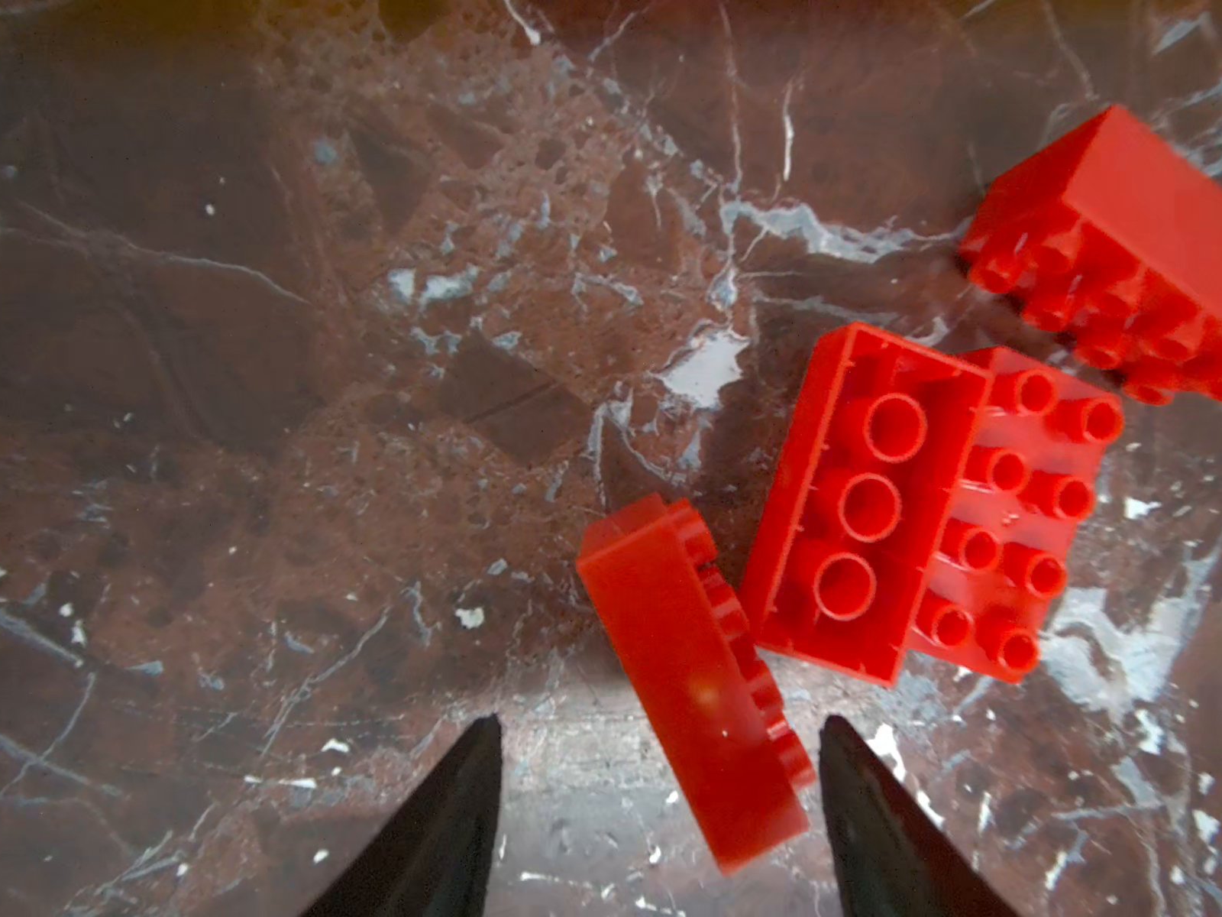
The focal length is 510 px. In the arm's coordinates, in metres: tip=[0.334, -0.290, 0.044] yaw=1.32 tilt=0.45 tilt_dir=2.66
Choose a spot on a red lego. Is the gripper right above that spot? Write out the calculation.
Red lego: pixel (1132, 256)
Spot straight below the gripper: (658, 745)
Offset right in the picture ≈ 0.093 m
Offset up in the picture ≈ 0.086 m
Picture right, in the arm's axes = (cos(yaw), sin(yaw)) = (cos(1.32), sin(1.32)) = (0.248, 0.969)
Picture up, in the arm's axes = (-sin(yaw), cos(yaw)) = (-0.969, 0.248)
Move = offset right × picture right + offset up × picture up = 0.093 × (0.248, 0.969) + 0.086 × (-0.969, 0.248) = (-0.060, 0.111) m
New position = tip + move = (0.334, -0.290) + (-0.060, 0.111) = (0.274, -0.179) m
Length of the move = √((-0.060)² + 0.111²) = 0.126 m
Lined up (within 0.02 m)? 0.126 ≥ 0.02, so no
